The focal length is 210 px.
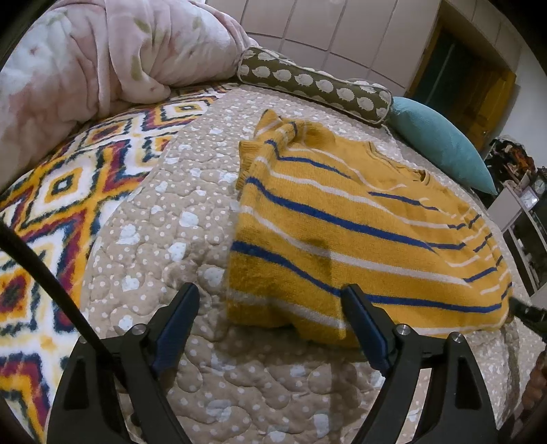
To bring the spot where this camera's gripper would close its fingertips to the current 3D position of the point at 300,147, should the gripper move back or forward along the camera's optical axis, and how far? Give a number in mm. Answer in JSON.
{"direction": "forward", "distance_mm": 38}

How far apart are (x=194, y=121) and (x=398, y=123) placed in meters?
0.499

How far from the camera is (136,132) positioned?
211 millimetres

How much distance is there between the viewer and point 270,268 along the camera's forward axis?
9.5 cm

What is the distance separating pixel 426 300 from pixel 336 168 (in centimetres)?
12.2

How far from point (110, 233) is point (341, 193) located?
0.164 meters

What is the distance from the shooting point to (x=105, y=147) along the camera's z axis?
172 millimetres

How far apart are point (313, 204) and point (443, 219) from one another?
152 mm

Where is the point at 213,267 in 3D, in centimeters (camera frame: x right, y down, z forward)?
(-3.6, 2.3, 12.4)

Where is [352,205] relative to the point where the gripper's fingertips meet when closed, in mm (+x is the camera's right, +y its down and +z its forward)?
(54, -51, 2)

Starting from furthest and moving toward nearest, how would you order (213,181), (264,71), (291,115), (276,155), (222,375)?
(264,71)
(291,115)
(213,181)
(276,155)
(222,375)

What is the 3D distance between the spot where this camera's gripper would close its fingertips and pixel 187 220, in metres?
0.073

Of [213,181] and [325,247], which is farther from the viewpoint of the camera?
[213,181]

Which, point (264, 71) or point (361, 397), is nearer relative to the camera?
point (361, 397)

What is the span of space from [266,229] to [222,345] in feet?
0.214

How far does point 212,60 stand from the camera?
0.339 m

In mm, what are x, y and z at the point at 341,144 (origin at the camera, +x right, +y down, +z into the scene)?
(101, -122, 277)

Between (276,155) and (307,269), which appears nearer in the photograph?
(307,269)

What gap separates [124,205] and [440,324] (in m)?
0.249

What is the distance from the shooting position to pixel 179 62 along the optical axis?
10.65 inches

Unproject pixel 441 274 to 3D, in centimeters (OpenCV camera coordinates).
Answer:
(11.9, 3.2, 10.9)

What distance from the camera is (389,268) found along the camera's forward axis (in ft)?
0.377

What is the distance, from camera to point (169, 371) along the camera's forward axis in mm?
76

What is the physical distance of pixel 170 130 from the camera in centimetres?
22.6

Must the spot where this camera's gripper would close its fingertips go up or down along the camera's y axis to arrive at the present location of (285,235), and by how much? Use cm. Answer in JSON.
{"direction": "up", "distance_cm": 3.1}

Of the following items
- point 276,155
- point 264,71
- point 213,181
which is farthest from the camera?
point 264,71

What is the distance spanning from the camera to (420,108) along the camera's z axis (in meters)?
0.383
